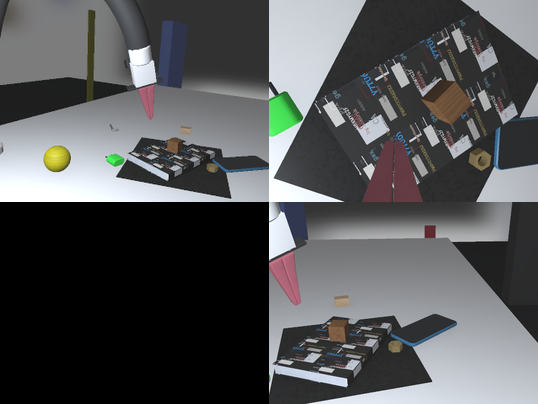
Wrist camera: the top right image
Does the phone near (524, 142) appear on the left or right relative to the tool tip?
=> right
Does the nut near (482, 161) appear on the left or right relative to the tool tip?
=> right
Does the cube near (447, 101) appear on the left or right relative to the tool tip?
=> right
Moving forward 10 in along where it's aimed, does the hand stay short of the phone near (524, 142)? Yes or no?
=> No
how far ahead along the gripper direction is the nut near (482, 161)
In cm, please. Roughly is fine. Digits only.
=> 14
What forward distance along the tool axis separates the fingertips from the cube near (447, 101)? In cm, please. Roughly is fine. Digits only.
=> 10
